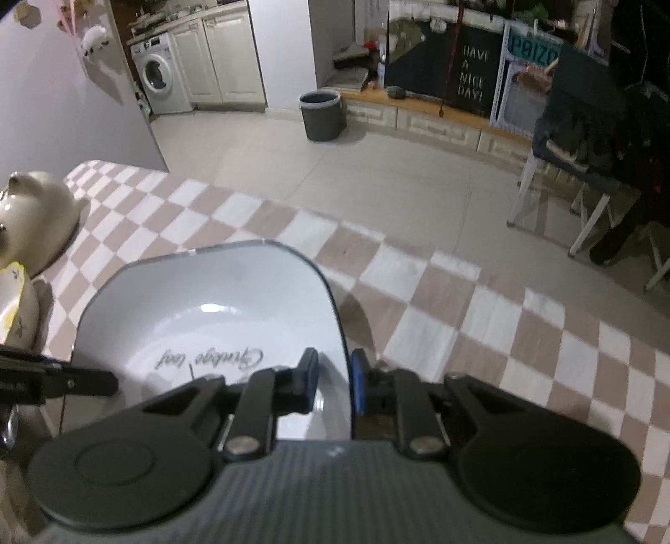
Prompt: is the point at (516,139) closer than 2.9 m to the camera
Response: Yes.

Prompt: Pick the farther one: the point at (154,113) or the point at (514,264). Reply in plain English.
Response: Looks like the point at (154,113).

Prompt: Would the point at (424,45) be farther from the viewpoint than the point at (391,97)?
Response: No.

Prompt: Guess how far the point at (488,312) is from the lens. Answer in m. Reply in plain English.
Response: Depth: 0.22 m.

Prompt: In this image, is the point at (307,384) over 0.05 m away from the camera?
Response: Yes.

